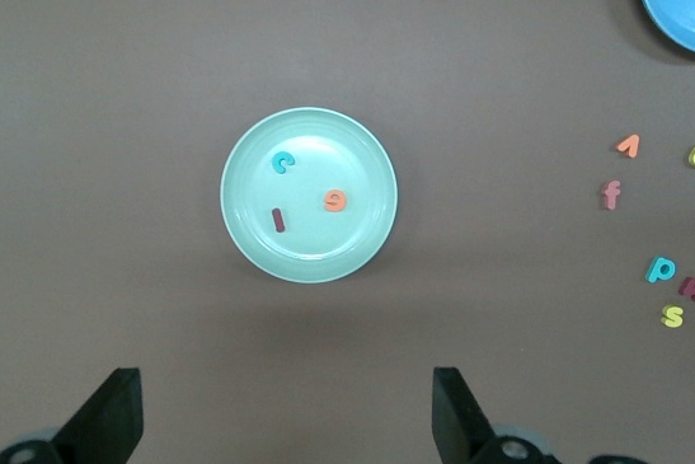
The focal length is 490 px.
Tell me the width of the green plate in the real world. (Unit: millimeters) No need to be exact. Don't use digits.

one hundred ninety-nine millimetres

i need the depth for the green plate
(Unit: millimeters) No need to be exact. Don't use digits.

five hundred sixty-four millimetres

